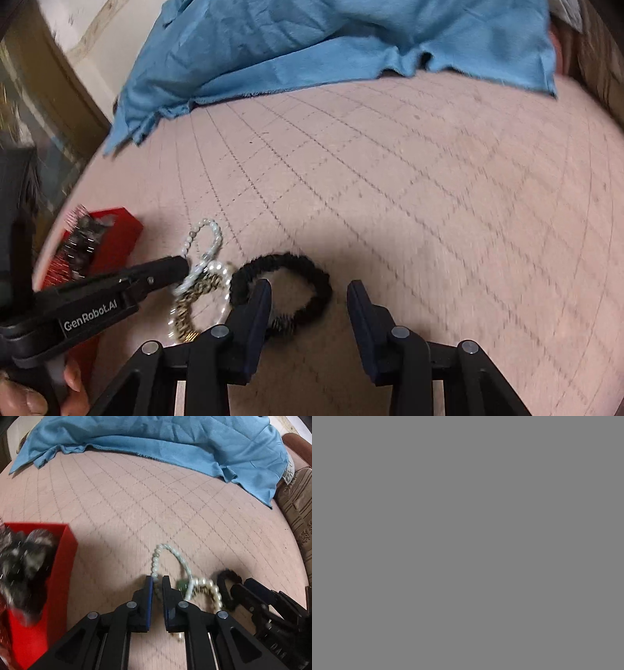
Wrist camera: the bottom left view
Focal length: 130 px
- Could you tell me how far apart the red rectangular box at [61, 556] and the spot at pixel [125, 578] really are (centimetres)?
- around 6.6 cm
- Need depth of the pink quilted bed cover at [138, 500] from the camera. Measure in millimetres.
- around 174 mm
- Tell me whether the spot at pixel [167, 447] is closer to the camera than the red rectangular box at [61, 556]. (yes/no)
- no
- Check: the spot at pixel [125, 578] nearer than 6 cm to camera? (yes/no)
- no
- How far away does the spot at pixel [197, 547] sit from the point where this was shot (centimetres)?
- around 15.8 cm
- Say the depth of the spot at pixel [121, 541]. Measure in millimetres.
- around 140 mm
